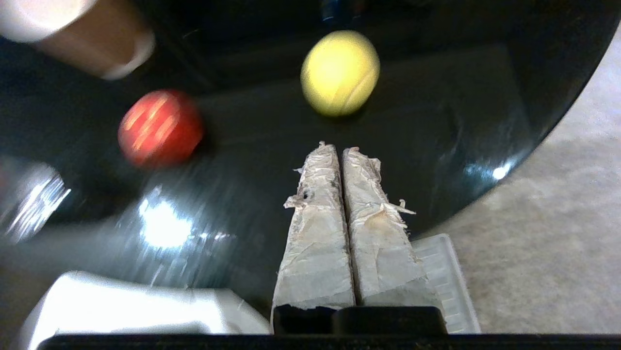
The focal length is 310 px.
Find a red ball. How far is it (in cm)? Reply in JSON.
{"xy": [159, 127], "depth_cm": 28.4}
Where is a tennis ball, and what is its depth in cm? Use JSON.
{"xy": [339, 72], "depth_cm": 27.2}
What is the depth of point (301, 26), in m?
0.35
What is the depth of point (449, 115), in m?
0.32
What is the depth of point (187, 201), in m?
0.32
